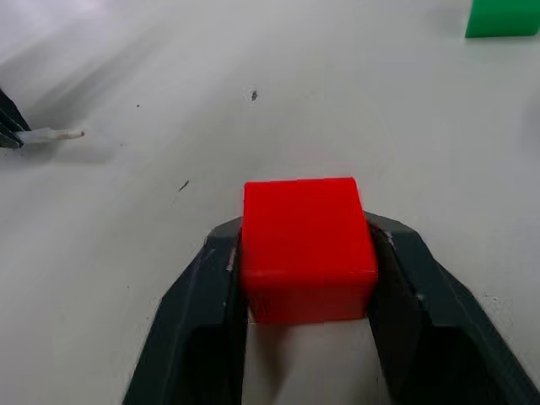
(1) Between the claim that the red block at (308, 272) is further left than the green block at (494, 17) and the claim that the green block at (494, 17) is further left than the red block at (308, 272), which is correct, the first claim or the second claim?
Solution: the first claim
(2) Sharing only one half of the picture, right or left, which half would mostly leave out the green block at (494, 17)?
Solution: left
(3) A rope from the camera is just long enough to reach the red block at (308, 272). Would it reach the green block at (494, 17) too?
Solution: no
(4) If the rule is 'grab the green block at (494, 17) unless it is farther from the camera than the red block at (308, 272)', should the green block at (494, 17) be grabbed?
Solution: no
